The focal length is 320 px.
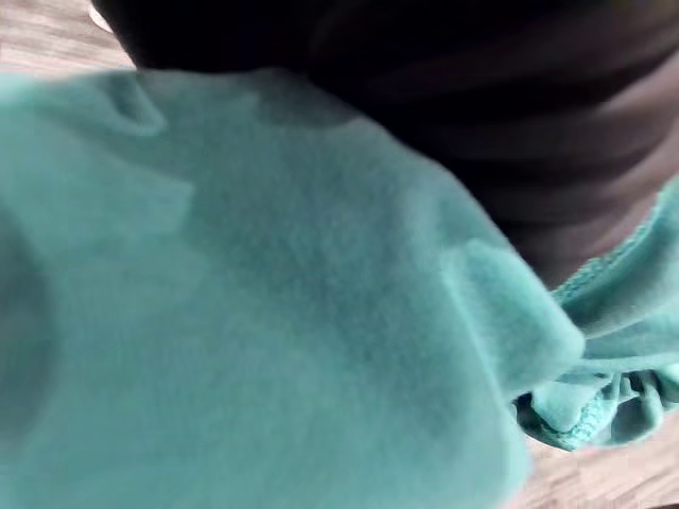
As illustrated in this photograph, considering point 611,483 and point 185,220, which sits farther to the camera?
point 611,483

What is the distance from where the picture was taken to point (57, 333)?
0.050 metres

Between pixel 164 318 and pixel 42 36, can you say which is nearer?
pixel 164 318

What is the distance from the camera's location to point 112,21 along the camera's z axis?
66mm

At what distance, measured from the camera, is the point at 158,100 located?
0.188 ft

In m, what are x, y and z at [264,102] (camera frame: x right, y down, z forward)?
(-0.015, -0.029, 0.058)

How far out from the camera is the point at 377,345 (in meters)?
0.055

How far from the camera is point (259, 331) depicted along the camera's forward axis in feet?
0.175

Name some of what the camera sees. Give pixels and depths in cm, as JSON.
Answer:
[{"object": "teal cloth", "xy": [266, 319], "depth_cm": 5.4}]

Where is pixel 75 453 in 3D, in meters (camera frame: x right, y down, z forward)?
(-0.039, 0.027, 0.046)

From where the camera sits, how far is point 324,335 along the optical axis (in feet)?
0.180

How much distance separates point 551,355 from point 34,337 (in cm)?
8.7

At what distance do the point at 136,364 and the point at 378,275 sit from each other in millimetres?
41

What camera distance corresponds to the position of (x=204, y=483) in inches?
1.79

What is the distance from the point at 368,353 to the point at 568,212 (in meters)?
0.046

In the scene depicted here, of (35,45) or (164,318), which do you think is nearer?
(164,318)

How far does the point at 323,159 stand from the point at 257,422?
4.4 centimetres

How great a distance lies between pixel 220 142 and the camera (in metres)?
0.058
